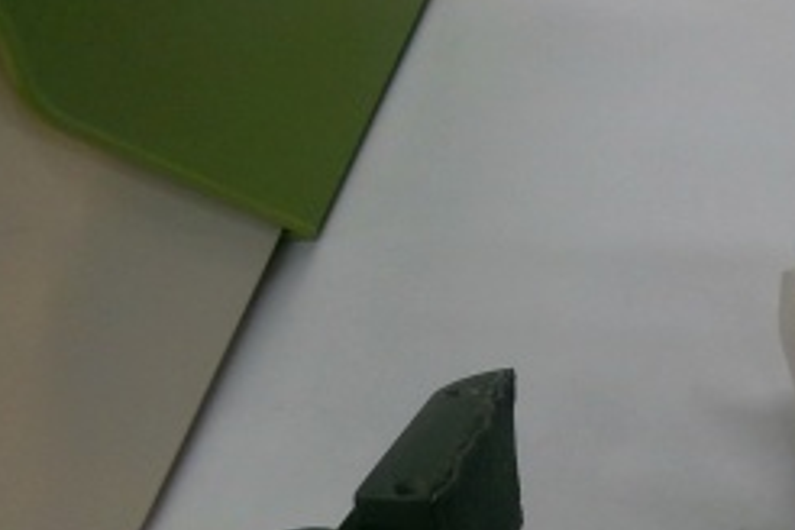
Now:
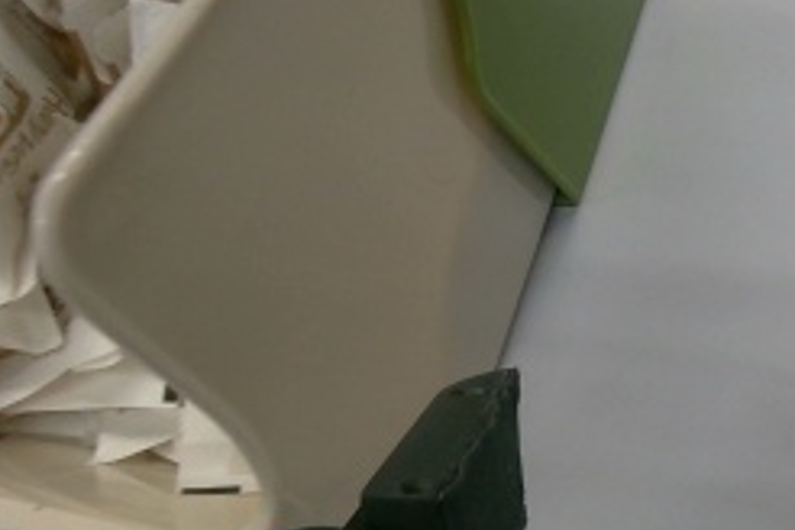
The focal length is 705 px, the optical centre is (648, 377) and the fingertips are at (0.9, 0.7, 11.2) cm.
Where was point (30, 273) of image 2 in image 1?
out of view
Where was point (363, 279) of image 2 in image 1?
out of view
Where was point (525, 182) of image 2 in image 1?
[229, 215]
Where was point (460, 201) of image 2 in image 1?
[60, 255]
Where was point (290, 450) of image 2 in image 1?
out of view
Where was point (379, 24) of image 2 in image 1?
out of view
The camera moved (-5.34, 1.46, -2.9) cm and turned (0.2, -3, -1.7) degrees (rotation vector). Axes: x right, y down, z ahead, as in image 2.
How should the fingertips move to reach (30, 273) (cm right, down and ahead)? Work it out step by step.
In image 1: out of view, so can't triangulate
Depth ≈ 13.8 cm
Right of the camera = (x - centre x) · depth / focal length = (30 - 648) · 13.8 / 705 = -12.1 cm
Down from the camera = (y - centre y) · depth / focal length = (273 - 377) · 13.8 / 705 = -2.0 cm
Offset = (right, down, depth) - fingertips = (-12.1, -2.0, 13.8) - (0.9, 0.7, 11.2) = (-13.0, -2.7, 2.6) cm
Would the fingertips close on that exact spot? no
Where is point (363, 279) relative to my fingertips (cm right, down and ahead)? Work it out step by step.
In image 1: out of view, so can't triangulate
Depth ≈ 12.4 cm
Right of the camera = (x - centre x) · depth / focal length = (363 - 648) · 12.4 / 705 = -5.0 cm
Down from the camera = (y - centre y) · depth / focal length = (279 - 377) · 12.4 / 705 = -1.7 cm
Offset = (right, down, depth) - fingertips = (-5.0, -1.7, 12.4) - (0.9, 0.7, 11.2) = (-5.9, -2.4, 1.2) cm
Would the fingertips close on that exact spot? no
